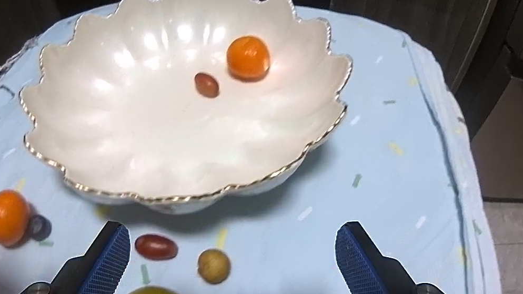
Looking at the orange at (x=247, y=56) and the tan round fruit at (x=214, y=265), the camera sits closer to the tan round fruit.
